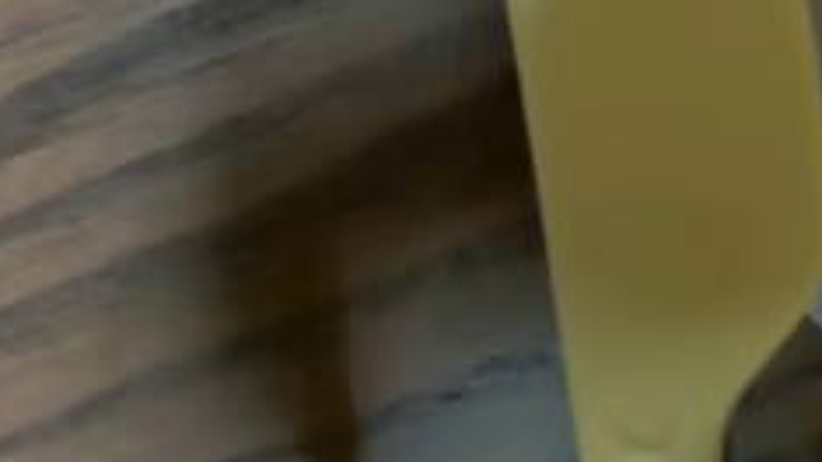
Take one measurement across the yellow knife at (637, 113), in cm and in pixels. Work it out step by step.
True size ≈ 2.3 cm
Opposite edges: (529, 131), (819, 84)
Size in pixels = √((819 - 529)² + (131 - 84)²) = 294 px
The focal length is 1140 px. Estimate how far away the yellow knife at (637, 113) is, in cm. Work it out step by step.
Distance from the camera = focal length · true size / size in pixels = 1140 · 2.3 / 294 = 8.9 cm
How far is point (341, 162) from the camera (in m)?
0.093
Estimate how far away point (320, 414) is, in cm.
10.1
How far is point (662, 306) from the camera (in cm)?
9.3
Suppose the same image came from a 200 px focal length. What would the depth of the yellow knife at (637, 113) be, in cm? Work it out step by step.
Distance from the camera = focal length · true size / size in pixels = 200 · 2.3 / 294 = 1.6 cm
